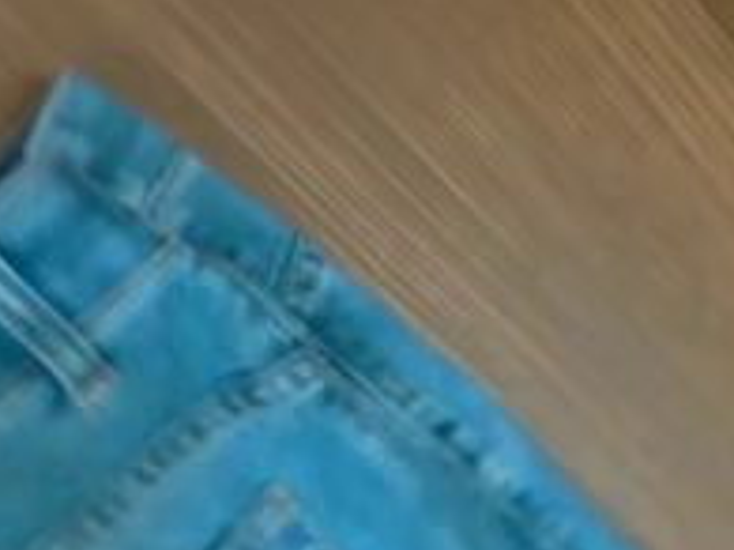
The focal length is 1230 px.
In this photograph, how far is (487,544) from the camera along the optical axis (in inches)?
15.07

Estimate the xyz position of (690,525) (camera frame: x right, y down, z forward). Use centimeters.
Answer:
(11.8, 9.1, 43.0)

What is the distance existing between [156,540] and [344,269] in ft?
0.390

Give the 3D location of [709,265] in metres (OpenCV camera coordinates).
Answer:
(0.129, -0.004, 0.451)

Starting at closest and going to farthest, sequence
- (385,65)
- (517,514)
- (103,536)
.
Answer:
(103,536) < (517,514) < (385,65)

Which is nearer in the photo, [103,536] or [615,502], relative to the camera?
[103,536]

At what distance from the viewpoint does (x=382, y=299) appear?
406 mm

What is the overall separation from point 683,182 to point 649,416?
8.9 cm

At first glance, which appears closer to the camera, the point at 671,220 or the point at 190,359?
the point at 190,359

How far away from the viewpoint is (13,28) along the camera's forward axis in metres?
0.390

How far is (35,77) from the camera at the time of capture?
38.9 centimetres

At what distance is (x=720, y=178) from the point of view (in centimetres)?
45.9

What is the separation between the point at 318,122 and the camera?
1.359ft

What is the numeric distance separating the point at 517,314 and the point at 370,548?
10.6cm

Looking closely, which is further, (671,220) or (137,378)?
(671,220)

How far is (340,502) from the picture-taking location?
1.169 ft

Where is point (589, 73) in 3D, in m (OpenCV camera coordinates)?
(0.081, -0.072, 0.449)

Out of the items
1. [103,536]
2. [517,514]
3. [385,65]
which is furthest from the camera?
[385,65]

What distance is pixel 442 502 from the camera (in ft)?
1.235

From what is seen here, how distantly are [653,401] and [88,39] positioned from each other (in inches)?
8.79

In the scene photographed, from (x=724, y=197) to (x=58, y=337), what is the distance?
25.7 cm

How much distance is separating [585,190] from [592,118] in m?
0.027

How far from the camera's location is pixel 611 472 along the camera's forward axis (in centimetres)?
42.4
